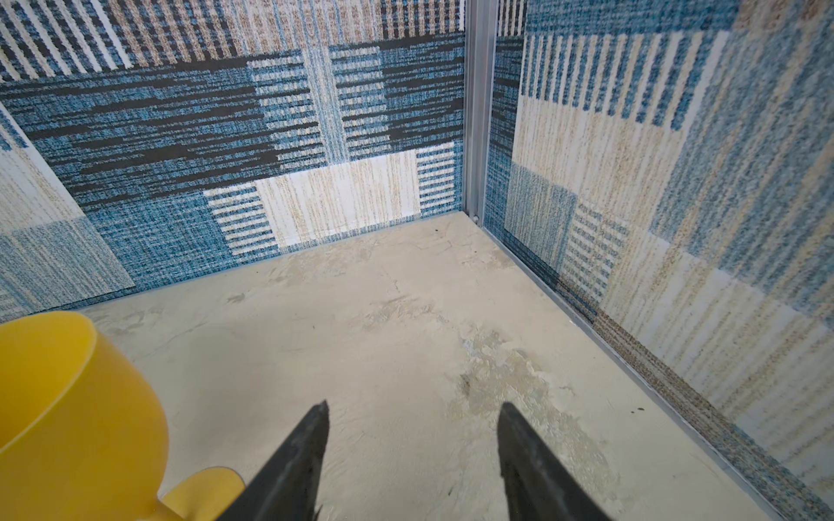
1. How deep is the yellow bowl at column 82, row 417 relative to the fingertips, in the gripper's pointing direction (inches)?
~0.6 inches.
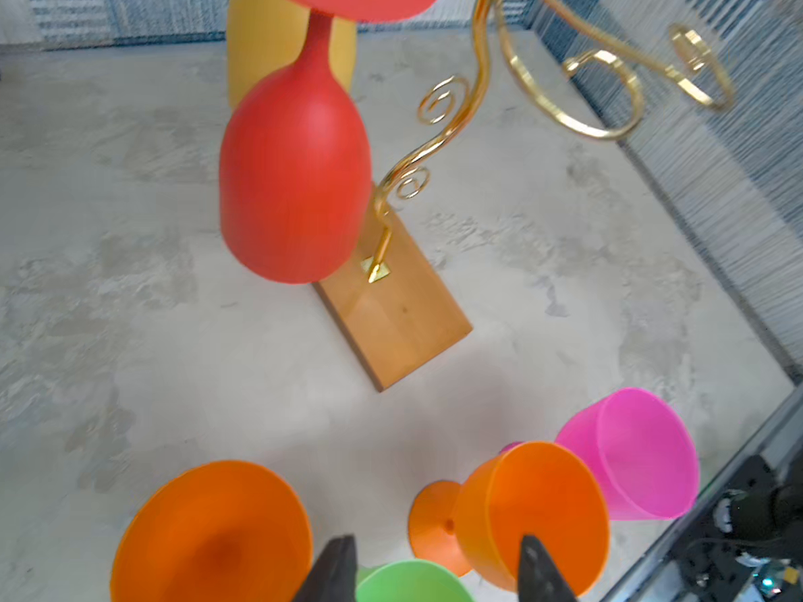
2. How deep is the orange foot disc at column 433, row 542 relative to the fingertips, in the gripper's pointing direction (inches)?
~8.1 inches.
